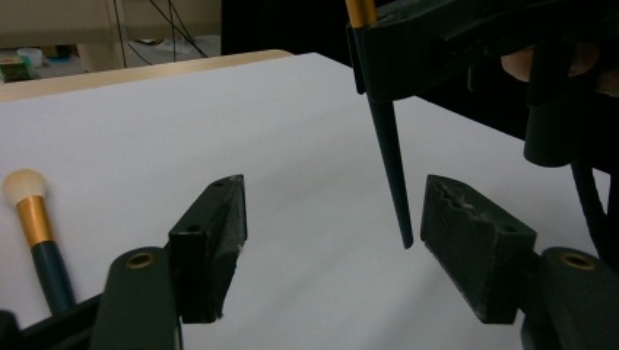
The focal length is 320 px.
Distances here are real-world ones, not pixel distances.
[INFO] the point at 129,188 distance from the point at 473,218: 250mm
[INFO] the point at 241,137 distance to camera: 337mm
[INFO] shallower of the point at 83,185 and the point at 530,152: The point at 530,152
[INFO] farther object (the point at 129,188 | the point at 215,29): The point at 215,29
[INFO] the point at 88,152 depth estimate: 274mm
